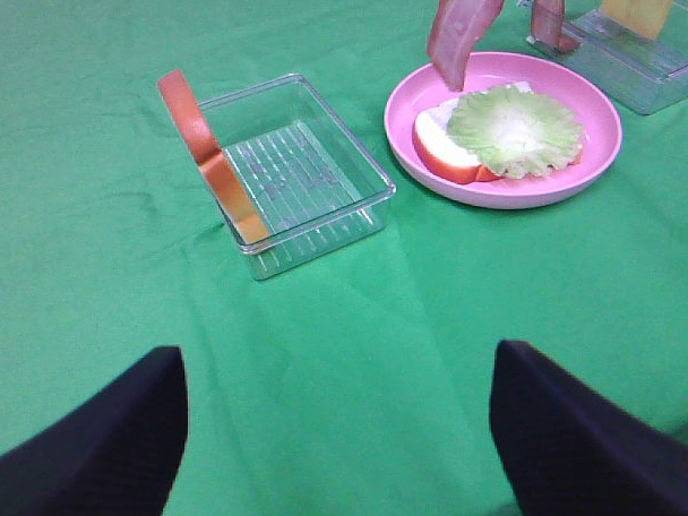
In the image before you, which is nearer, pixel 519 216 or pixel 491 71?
pixel 519 216

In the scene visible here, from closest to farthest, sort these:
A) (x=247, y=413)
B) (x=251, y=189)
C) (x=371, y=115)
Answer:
(x=247, y=413)
(x=251, y=189)
(x=371, y=115)

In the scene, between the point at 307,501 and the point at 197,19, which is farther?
the point at 197,19

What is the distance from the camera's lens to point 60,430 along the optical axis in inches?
3.31

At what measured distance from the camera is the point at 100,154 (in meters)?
0.553

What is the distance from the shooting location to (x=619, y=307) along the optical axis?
0.418m

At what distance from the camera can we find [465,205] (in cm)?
48.8

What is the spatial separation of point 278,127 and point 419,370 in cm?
29.8

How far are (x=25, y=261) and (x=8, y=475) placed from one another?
0.456 metres

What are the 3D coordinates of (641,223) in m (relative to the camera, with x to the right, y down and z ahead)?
(0.245, -0.029, 0.467)

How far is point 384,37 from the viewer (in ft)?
2.197

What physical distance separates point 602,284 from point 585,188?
104 millimetres

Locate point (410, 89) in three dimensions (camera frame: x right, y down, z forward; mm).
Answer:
(66, -169, 557)

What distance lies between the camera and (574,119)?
51.0 cm

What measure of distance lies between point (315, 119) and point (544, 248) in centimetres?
24.4

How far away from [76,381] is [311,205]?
0.229 m

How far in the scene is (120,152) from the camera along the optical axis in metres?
0.554

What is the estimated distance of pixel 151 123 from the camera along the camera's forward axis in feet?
1.906

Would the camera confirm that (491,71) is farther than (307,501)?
Yes

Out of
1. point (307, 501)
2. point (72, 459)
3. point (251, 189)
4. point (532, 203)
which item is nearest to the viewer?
point (72, 459)

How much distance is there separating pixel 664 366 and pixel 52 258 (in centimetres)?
47.4

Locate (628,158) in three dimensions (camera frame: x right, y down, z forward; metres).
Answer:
(0.260, -0.091, 0.516)

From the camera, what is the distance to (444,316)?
41.8 cm
